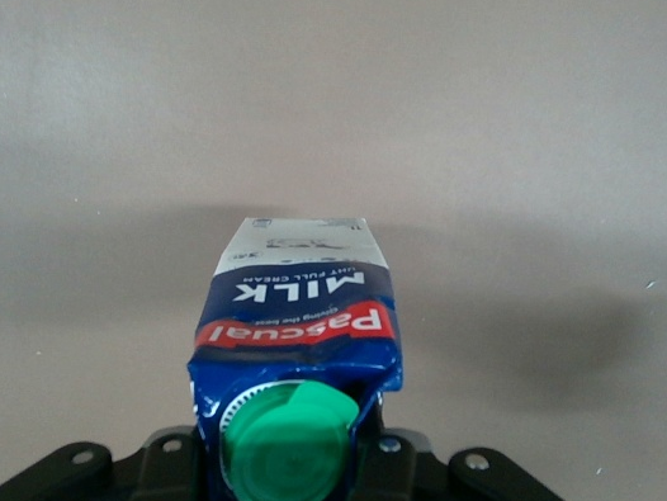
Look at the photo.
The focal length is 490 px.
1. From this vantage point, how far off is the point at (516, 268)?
41.6 centimeters.
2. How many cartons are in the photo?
Just one
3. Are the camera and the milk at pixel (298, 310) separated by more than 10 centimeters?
Yes.
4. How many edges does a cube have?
A cube has twelve edges.
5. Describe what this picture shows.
A blue and white Pascual milk carton with a green cap is held between two black gripper fingers above a plain greyish-beige surface.
